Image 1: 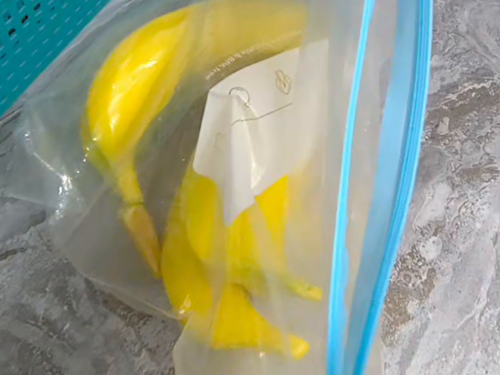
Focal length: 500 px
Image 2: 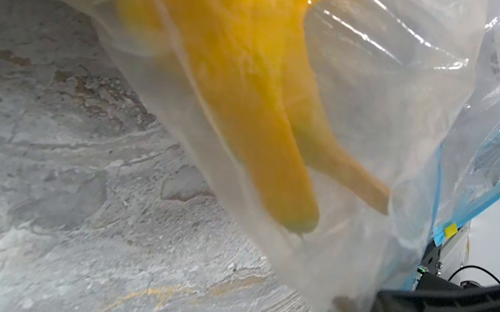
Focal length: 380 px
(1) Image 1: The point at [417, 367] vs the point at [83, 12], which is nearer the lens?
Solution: Closer: the point at [417, 367]
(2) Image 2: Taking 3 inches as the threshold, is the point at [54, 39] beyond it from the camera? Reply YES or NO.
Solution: YES.
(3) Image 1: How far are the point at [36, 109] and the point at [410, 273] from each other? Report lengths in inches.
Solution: About 10.3 inches.
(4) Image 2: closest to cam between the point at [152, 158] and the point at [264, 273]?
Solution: the point at [152, 158]
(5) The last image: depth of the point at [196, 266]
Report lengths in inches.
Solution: The point at [196, 266] sits about 8.9 inches away.
